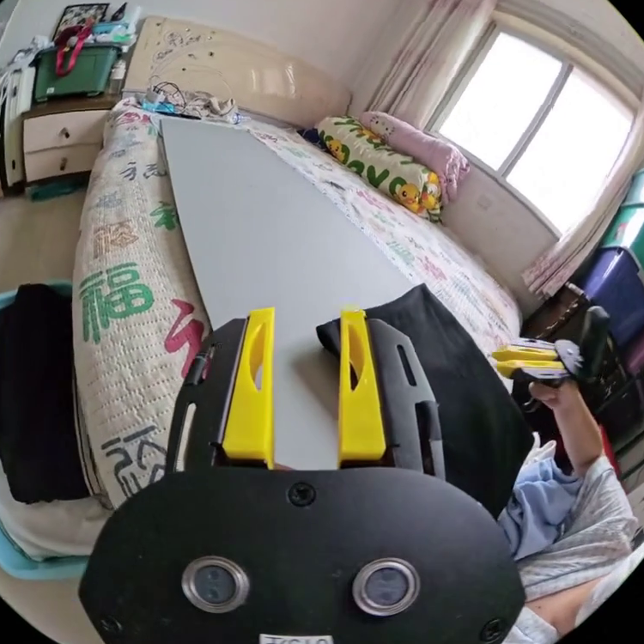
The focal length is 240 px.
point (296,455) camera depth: 9.2 inches
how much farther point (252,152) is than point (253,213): 13.4 inches
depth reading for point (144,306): 10.3 inches
